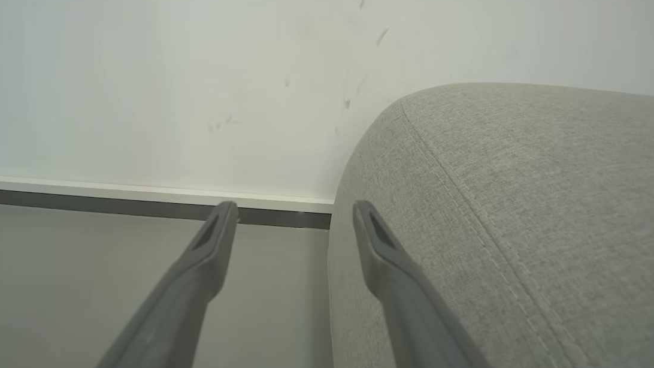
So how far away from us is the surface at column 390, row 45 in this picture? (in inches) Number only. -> 16.0
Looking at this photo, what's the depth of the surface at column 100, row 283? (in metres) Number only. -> 0.415
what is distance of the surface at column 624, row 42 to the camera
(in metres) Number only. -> 0.410
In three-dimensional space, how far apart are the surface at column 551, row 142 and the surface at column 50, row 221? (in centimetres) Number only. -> 72.8
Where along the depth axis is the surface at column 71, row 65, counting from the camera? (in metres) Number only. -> 0.400
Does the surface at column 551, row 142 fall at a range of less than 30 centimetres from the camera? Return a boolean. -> true
